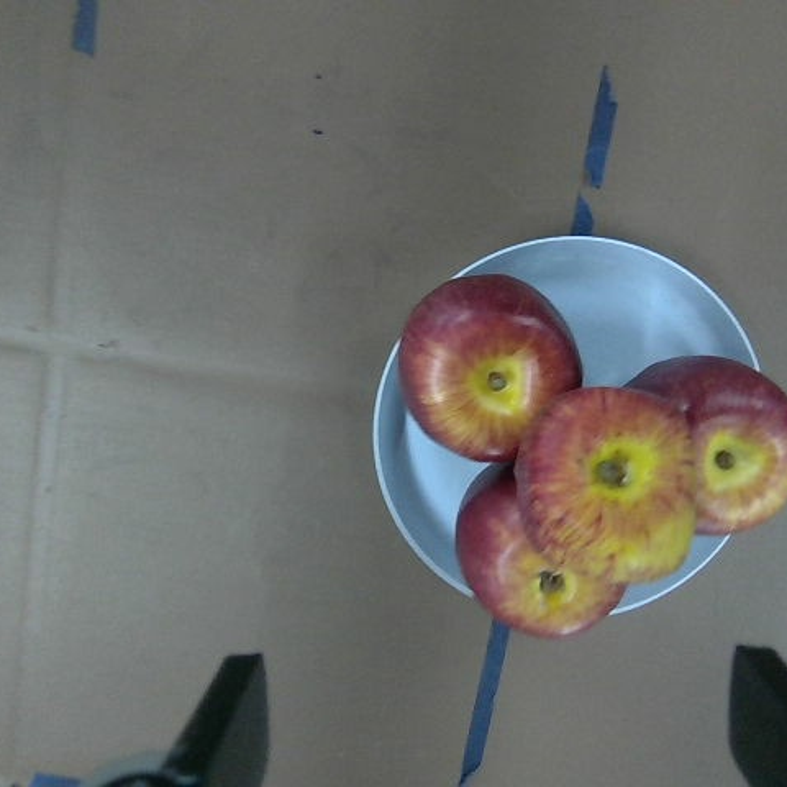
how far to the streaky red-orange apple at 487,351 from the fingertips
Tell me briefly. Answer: approx 151 mm
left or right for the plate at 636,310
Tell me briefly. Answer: Right, that's it.
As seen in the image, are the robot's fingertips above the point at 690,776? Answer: Yes.
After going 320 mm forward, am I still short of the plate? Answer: No
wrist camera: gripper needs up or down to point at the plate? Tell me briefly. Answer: Up, in the camera frame.
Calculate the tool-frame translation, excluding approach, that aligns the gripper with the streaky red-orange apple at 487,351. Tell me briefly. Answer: Move 6 mm right and 61 mm up.
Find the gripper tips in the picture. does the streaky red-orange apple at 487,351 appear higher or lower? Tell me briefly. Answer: In the picture, the streaky red-orange apple at 487,351 appears higher than the gripper tips.
